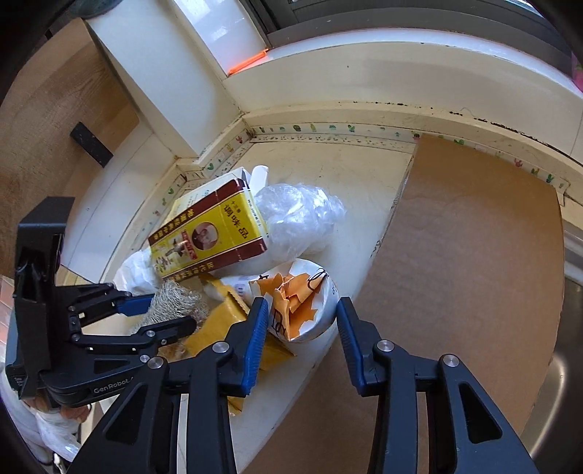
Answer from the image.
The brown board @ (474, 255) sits 4.6 inches from the camera.
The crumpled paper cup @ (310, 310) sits 4.1 inches from the camera.
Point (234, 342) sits 3.2 inches from the camera.
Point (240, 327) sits 3.5 inches from the camera.
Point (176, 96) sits 8.1 inches from the camera.
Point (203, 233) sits 6.1 inches from the camera.
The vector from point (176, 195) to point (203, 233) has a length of 8.7 inches.
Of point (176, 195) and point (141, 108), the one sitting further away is point (176, 195).
